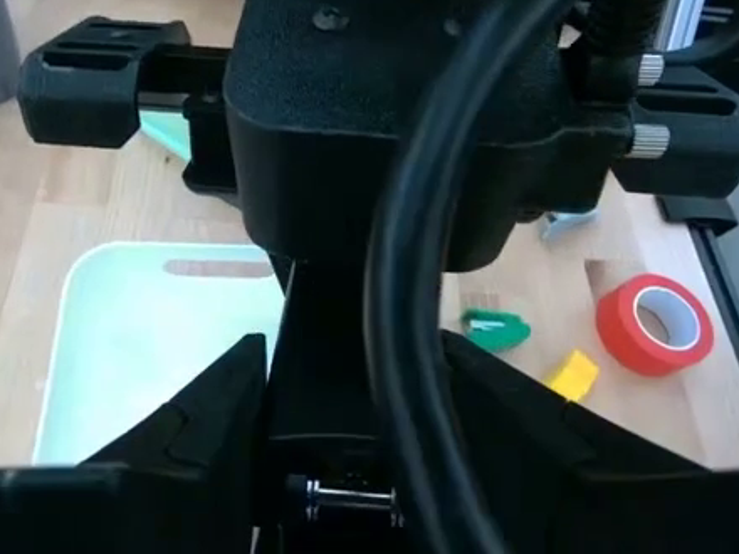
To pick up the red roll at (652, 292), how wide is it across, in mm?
It measures about 61 millimetres.
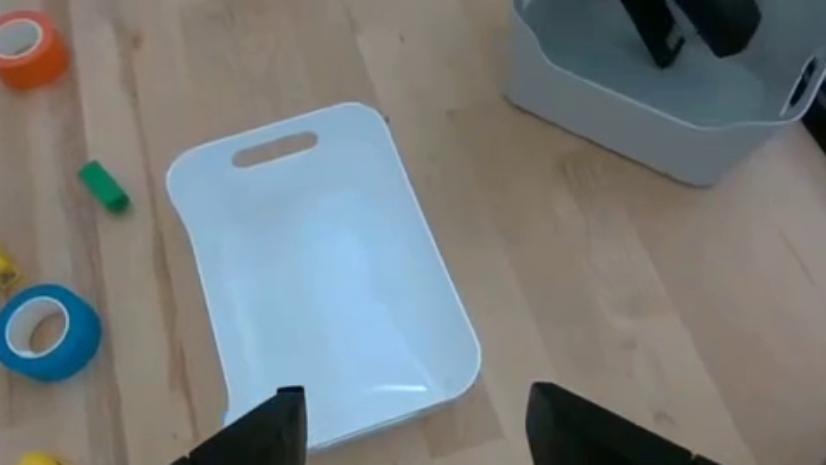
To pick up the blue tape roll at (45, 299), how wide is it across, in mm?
It measures about 66 millimetres.
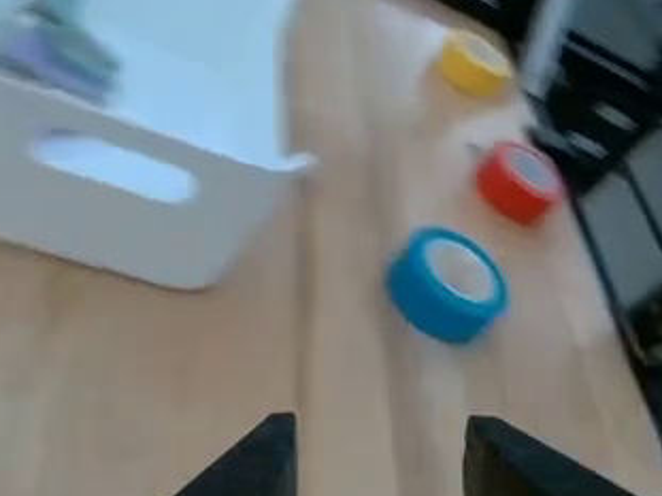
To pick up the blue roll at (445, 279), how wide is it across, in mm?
It measures about 57 millimetres.
